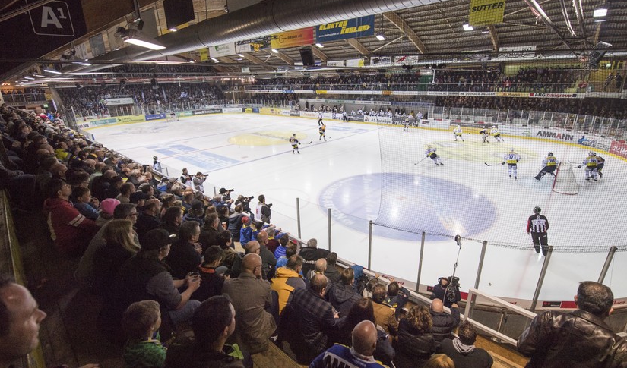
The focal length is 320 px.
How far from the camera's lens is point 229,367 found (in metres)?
1.60

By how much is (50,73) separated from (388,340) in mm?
20159

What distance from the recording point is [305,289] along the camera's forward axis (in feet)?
10.2

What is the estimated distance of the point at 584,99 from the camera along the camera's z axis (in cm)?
2130

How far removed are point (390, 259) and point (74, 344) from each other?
6.18 m

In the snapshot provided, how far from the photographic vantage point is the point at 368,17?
39.7ft

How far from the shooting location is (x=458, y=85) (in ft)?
87.9

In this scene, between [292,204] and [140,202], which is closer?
[140,202]

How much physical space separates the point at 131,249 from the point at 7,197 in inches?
147

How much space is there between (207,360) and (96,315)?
6.35 feet

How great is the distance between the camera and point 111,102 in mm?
38931

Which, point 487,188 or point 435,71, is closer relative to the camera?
point 487,188

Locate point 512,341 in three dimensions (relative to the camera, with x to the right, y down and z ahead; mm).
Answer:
(2386, 1893, 3737)

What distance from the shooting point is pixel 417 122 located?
27.3 meters

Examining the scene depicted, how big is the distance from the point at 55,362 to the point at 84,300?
792mm

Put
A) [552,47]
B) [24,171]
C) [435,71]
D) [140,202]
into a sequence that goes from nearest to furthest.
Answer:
[140,202] → [24,171] → [552,47] → [435,71]

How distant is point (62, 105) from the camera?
35.8m

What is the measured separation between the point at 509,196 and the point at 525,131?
11982mm

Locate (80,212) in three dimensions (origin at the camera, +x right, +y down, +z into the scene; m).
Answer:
(-2.97, 0.36, 4.06)

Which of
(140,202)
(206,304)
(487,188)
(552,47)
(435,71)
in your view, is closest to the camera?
(206,304)

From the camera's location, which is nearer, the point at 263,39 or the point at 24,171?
the point at 24,171

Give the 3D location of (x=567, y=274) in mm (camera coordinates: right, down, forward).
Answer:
(5437, 1936, 6668)

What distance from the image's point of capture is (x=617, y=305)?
5.01 meters
